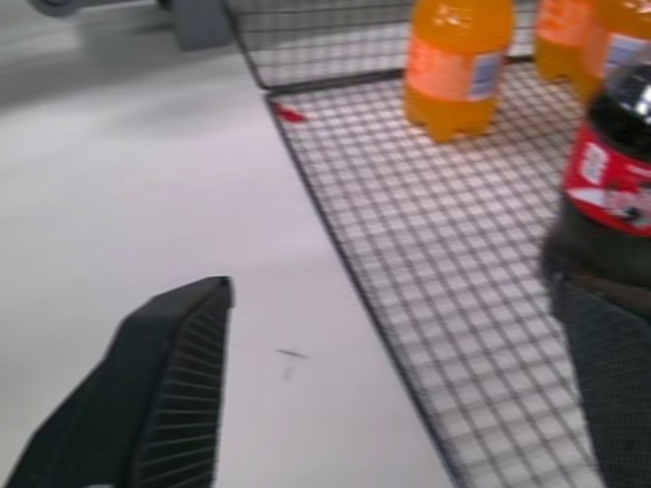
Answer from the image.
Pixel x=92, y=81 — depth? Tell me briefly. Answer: Depth: 45.9 centimetres.
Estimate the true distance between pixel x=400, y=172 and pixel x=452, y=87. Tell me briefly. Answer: Looks like 6.0 centimetres.
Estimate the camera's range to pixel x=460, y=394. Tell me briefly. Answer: Pixel x=460, y=394 sits about 26.6 centimetres away.
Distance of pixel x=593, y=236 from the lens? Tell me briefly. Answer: Depth: 25.8 centimetres.
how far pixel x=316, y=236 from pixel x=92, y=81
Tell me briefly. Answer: 23.3 centimetres
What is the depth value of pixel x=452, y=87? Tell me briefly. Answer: It's roughly 37.7 centimetres from the lens.
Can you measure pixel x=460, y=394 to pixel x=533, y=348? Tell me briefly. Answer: About 4.6 centimetres, straight-line.
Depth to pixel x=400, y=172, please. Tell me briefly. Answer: It's roughly 38.5 centimetres from the lens.
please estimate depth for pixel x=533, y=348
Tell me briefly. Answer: Around 28.6 centimetres.
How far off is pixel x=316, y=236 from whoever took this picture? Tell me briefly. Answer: Approximately 33.9 centimetres.
